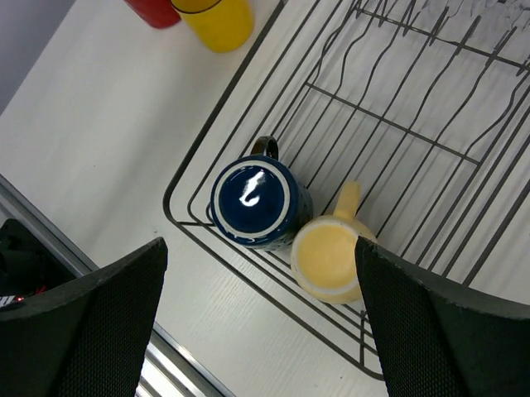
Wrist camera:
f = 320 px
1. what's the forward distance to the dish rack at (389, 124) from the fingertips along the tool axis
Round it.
approximately 22 centimeters
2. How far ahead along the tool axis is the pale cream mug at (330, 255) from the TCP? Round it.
approximately 4 centimeters
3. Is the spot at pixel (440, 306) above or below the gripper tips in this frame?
below
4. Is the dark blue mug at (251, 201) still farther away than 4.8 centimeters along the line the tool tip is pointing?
yes
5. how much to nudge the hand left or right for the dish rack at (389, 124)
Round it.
right by 15 centimeters
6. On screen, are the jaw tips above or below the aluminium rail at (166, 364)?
above
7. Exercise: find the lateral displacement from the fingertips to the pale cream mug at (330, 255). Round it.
right by 5 centimeters
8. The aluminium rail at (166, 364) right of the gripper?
no
